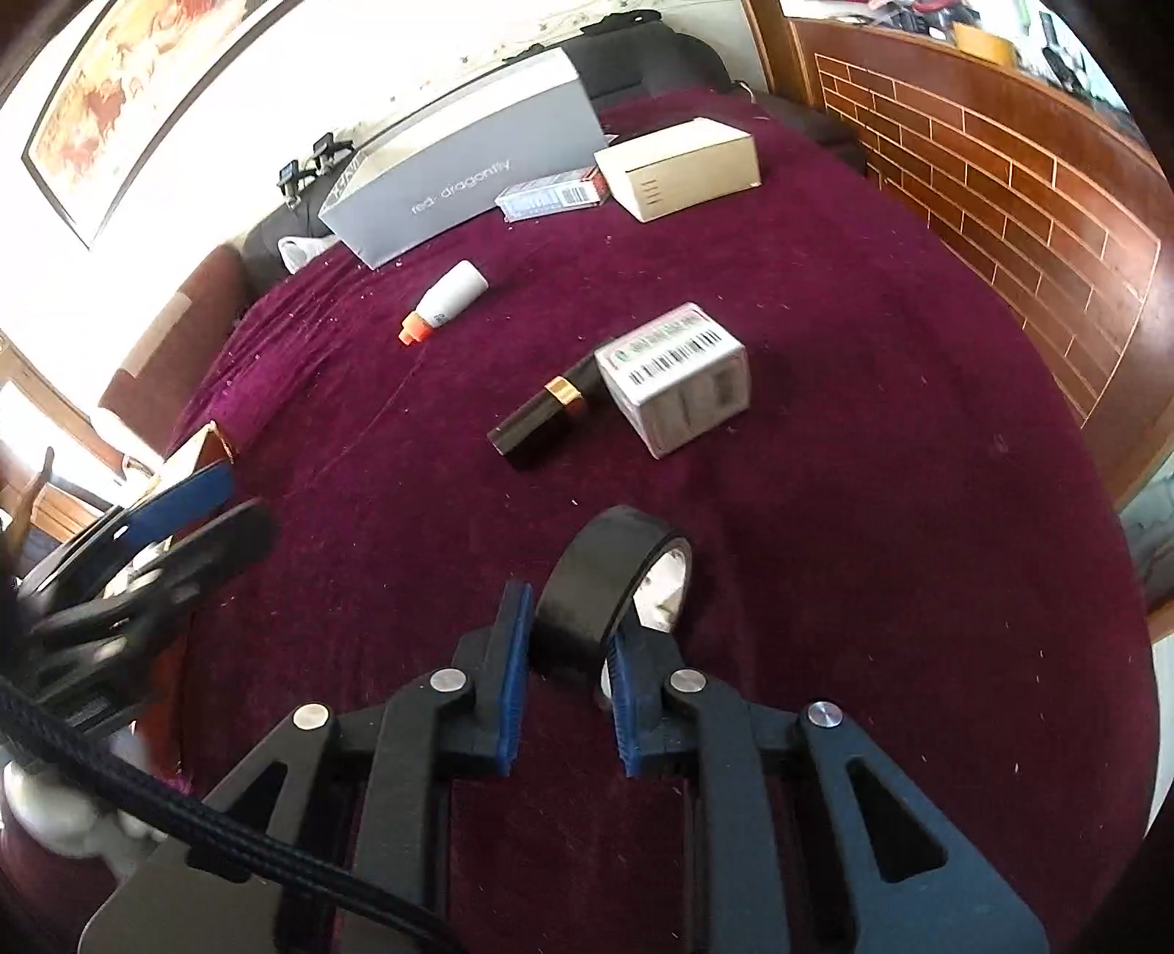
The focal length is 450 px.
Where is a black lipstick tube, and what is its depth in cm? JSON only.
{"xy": [547, 415], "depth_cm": 18.9}
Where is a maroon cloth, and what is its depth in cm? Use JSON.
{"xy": [881, 588], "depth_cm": 11.6}
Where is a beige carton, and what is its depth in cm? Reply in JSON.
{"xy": [683, 169], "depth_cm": 24.1}
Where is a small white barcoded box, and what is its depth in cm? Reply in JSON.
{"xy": [676, 375], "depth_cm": 14.9}
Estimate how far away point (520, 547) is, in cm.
18.0
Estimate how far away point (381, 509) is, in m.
0.225
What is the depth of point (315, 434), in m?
0.298
